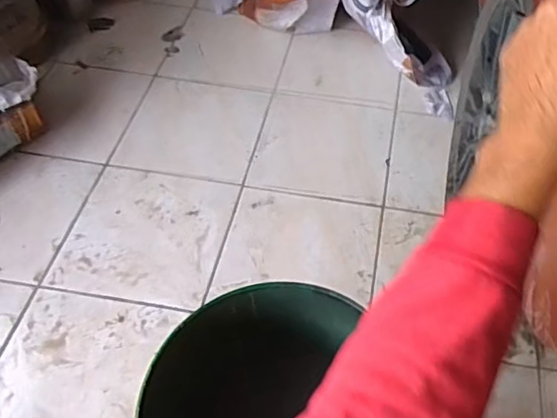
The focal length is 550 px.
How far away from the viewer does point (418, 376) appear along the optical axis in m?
0.284

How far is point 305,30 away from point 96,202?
70.9 centimetres

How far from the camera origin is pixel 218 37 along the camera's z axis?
147.2cm

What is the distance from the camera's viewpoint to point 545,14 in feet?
1.038

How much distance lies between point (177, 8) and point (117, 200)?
26.12 inches

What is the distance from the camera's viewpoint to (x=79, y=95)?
1374mm

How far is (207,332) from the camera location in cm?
65.5

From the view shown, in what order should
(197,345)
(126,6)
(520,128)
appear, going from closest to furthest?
(520,128) → (197,345) → (126,6)

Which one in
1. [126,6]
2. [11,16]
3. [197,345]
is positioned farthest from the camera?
[126,6]

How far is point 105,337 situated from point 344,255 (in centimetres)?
44.6

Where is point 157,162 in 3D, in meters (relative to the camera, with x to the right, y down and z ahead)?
(-0.248, -0.101, 1.215)

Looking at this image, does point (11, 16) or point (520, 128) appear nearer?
point (520, 128)

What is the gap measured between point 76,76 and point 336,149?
66.9cm

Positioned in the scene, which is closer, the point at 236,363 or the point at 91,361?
the point at 236,363

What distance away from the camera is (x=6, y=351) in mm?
981

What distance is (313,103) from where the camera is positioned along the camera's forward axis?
4.240 feet

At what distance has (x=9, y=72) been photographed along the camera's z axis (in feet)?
3.858

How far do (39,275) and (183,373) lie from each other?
55.1cm

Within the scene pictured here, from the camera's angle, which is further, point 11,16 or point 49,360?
point 11,16

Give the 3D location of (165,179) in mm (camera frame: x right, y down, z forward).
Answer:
(-226, -63, 1186)

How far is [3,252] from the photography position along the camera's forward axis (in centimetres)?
110.4

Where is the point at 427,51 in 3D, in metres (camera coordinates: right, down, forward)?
(0.387, -0.404, 1.378)

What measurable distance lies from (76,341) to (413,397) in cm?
82.3
